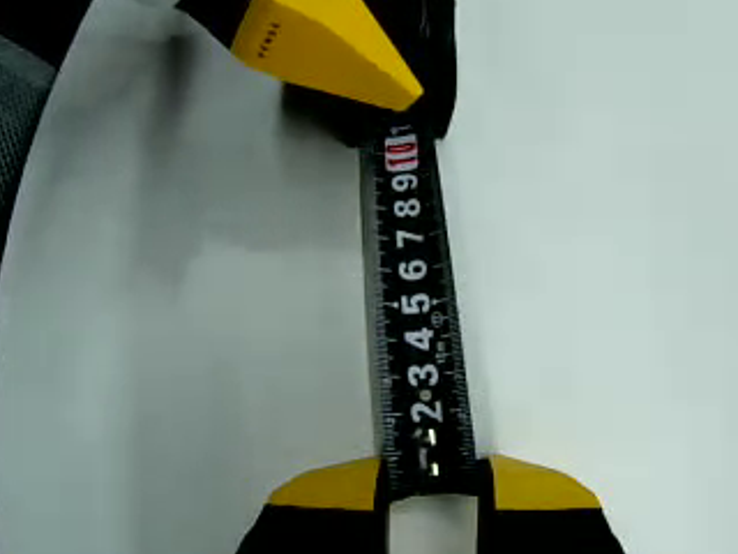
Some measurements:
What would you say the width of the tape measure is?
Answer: 22 millimetres.
